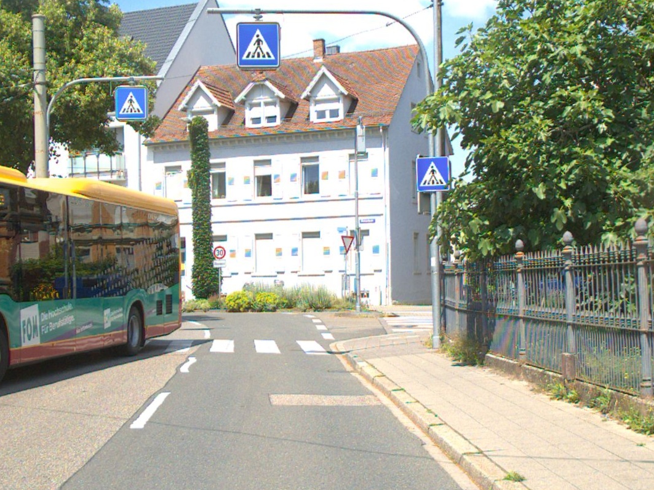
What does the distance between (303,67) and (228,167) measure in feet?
25.8

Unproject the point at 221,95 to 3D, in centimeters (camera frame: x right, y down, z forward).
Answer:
(-567, -765, 5342)

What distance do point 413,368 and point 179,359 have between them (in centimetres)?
496

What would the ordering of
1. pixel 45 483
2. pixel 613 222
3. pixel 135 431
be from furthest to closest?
pixel 613 222 > pixel 135 431 > pixel 45 483

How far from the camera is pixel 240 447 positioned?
8.75 metres

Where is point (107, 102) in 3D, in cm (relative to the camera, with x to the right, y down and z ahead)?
(-670, -413, 3025)

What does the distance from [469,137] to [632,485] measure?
8.82 meters

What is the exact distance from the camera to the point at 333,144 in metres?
49.6

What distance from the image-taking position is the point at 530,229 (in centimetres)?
1484

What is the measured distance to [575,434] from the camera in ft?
27.9

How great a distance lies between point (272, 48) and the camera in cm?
1851

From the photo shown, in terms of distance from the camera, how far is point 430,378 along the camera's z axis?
13653 millimetres

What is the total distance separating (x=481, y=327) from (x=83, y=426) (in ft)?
23.4

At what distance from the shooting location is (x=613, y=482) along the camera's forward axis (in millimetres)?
6689

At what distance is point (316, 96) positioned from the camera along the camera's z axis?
50.1m

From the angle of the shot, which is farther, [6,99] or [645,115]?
[6,99]

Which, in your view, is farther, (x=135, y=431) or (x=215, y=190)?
(x=215, y=190)

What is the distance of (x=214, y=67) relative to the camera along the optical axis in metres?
60.2

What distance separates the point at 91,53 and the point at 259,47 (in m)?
12.9

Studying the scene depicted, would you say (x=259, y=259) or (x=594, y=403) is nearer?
(x=594, y=403)

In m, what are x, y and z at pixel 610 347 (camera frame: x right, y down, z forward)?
(2.80, 0.96, 9.90)

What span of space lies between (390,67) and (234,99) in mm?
8687

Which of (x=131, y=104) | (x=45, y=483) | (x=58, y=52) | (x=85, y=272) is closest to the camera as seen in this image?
(x=45, y=483)
